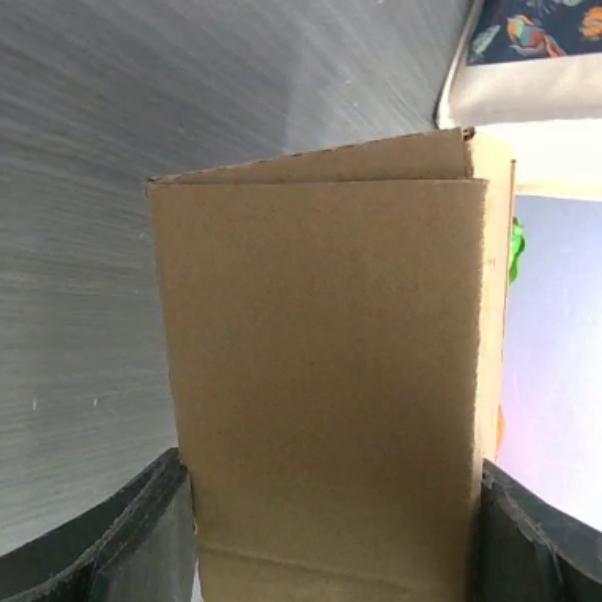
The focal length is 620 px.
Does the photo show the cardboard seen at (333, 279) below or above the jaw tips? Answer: above
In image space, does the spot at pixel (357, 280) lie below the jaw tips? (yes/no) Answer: no
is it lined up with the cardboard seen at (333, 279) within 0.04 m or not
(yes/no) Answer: no
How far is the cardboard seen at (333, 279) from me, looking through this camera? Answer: 0.107 m
